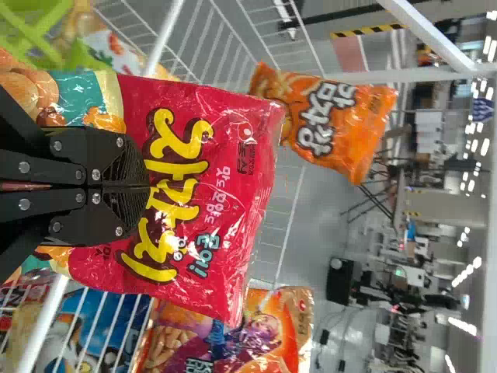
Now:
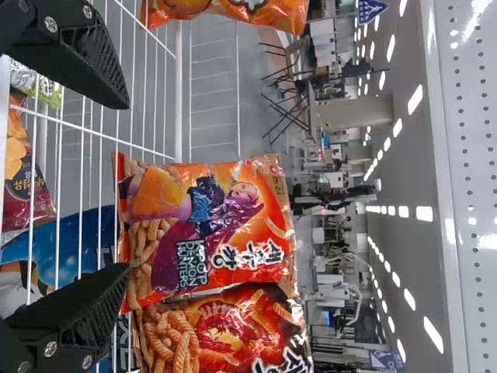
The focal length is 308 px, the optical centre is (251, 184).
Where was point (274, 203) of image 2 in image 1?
[293, 343]
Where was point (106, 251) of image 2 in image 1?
[134, 332]
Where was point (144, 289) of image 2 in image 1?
out of view
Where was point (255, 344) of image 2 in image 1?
out of view
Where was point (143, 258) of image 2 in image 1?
[156, 362]
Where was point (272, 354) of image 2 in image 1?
out of view
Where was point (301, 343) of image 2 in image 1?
out of view
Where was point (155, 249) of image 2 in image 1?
[169, 358]
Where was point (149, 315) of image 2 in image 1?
out of view
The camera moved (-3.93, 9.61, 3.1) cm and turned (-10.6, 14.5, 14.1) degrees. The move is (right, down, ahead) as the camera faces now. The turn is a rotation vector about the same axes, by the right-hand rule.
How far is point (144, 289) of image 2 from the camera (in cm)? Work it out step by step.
In image 1: out of view, so can't triangulate
Depth ≈ 32.3 cm
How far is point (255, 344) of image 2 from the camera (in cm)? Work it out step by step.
In image 1: out of view, so can't triangulate
Depth ≈ 35.0 cm
